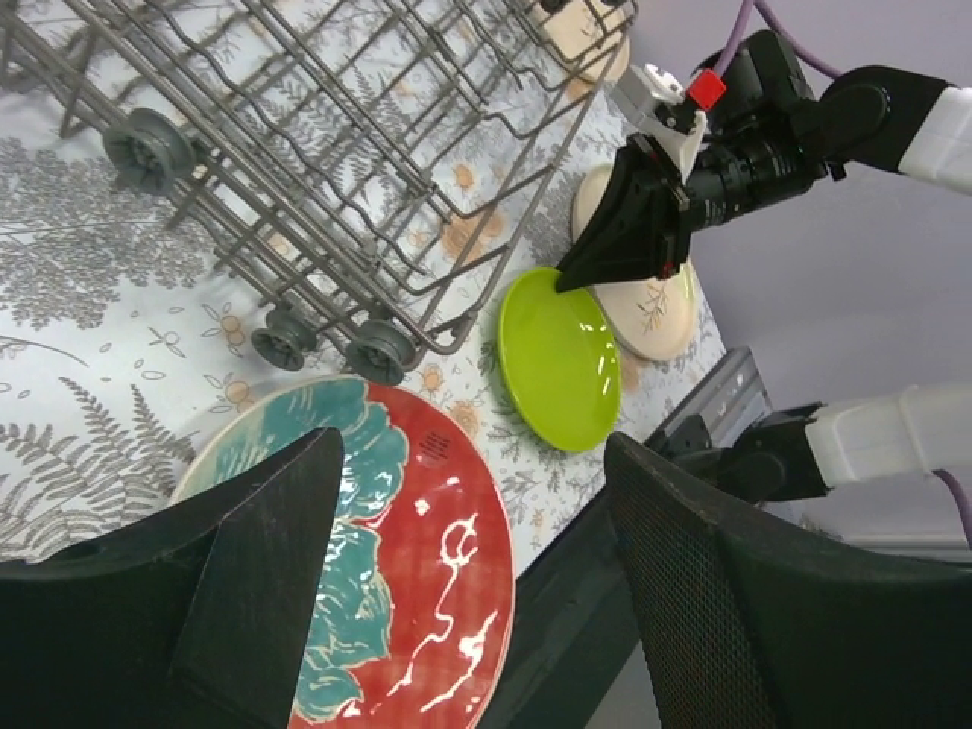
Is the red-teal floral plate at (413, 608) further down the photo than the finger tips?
yes
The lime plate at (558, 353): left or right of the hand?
right
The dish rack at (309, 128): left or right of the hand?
left
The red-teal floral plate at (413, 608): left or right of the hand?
left
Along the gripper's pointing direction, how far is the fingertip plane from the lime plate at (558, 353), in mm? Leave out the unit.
249
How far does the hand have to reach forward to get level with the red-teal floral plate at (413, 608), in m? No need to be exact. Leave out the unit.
0.03
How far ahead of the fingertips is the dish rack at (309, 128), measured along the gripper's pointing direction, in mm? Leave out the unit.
277
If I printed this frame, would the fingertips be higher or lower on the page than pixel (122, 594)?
higher
